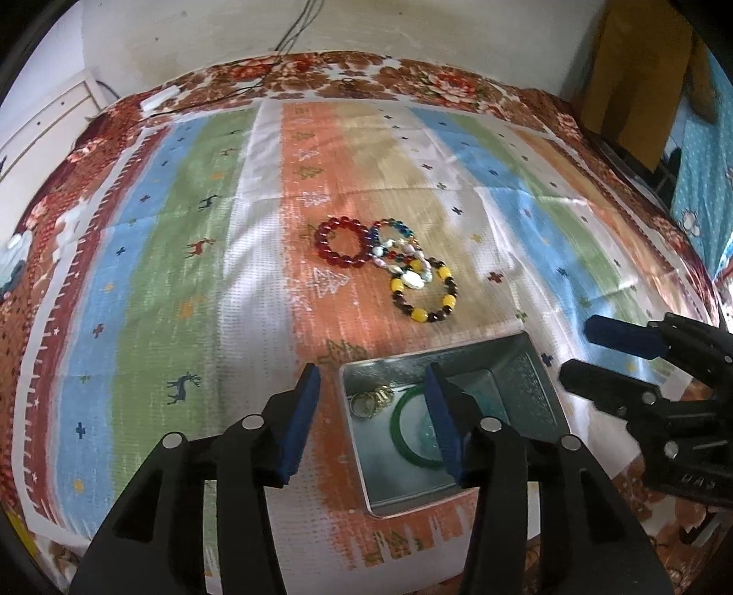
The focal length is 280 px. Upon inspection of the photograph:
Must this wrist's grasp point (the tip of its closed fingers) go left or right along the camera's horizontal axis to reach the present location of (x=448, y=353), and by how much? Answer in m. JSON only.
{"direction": "right", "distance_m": 0.051}

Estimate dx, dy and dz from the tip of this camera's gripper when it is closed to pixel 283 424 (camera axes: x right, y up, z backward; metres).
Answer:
(-0.027, -0.002, 0.054)

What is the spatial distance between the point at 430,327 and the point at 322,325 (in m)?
0.099

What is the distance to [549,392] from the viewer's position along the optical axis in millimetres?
158

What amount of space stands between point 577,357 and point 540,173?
0.478 meters

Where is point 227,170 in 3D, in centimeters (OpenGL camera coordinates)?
(-22.5, 20.5, -36.3)

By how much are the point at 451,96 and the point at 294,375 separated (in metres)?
0.943

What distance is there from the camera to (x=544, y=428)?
15.7 centimetres

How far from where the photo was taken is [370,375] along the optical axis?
180mm

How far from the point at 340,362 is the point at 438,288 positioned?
0.423 ft

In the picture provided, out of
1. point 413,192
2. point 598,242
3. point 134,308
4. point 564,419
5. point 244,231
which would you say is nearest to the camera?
point 564,419

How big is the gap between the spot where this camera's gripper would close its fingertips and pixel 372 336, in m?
0.117

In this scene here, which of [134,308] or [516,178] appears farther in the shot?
[516,178]

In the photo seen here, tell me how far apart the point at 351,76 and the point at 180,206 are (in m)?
0.707

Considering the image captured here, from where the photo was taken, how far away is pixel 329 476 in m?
0.174

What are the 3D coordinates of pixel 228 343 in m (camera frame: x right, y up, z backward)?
(-0.123, -0.035, -0.218)

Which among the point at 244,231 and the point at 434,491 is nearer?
the point at 434,491

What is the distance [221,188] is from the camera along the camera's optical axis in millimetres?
335

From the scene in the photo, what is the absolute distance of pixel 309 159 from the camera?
1.310ft

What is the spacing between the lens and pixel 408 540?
0.149m

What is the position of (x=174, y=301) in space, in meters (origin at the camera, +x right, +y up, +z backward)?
(-0.196, 0.001, -0.232)

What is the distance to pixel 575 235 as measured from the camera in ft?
1.298

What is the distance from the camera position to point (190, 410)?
17.9cm

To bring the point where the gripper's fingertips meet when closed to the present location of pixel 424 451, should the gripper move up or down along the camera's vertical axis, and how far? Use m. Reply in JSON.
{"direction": "down", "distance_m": 0.081}

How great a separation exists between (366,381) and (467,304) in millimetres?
147

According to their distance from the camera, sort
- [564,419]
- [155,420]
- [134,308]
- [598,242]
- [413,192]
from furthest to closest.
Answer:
1. [598,242]
2. [413,192]
3. [134,308]
4. [155,420]
5. [564,419]

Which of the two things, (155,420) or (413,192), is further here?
(413,192)
